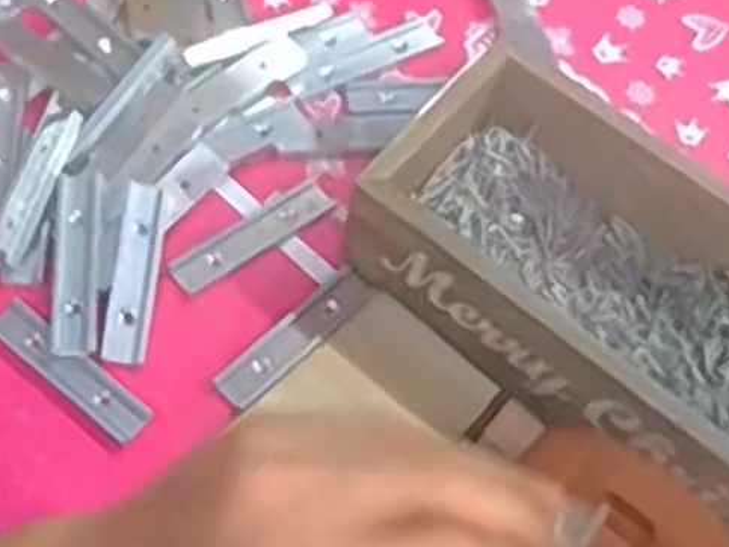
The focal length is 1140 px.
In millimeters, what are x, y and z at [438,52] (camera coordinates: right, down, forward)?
(34, -108, 565)

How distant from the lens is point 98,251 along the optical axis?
47.3cm

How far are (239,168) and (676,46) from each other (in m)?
0.23

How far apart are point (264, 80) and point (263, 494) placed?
295mm

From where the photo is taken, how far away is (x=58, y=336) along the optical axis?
1.500 feet

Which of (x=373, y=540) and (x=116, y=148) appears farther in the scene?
(x=116, y=148)

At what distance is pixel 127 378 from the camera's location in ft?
1.51

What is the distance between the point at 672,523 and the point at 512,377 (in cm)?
10.7

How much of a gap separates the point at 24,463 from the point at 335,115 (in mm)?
213

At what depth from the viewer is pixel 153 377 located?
0.46m

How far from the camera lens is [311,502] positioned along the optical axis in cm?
26.9

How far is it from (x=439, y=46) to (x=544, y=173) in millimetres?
98

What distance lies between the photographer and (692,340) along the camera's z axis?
1.581 ft

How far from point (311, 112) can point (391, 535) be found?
297mm

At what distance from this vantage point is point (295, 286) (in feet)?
1.60

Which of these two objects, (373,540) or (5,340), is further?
(5,340)

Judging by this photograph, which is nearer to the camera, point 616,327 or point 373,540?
point 373,540

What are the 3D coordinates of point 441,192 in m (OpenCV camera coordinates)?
(0.031, -0.035, 0.496)

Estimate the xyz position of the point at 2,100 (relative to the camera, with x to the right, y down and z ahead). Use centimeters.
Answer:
(-17.0, -8.1, 51.9)

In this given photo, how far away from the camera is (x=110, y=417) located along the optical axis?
1.488 ft

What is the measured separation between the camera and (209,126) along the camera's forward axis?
509 millimetres
